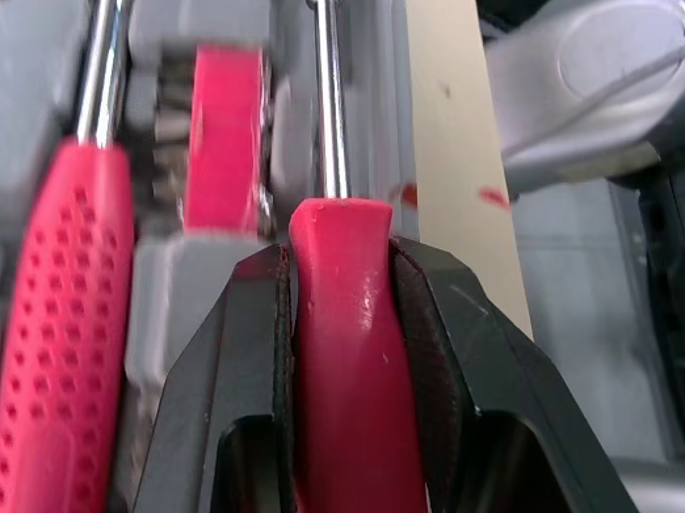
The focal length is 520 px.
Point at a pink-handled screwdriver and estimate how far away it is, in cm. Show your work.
Location: (54, 427)
Endpoints: (28, 228), (133, 241)
Size in the image = sqrt((133 - 28)**2 + (241 - 228)**2) = 106 px
Physical size ~ 2.0 cm
Distance from the camera = focal length * physical size / size in the image = 520 * 2.0 / 106 = 9.8 cm
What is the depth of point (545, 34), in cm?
29.4
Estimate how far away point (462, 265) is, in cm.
8.0
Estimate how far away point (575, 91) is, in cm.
28.0
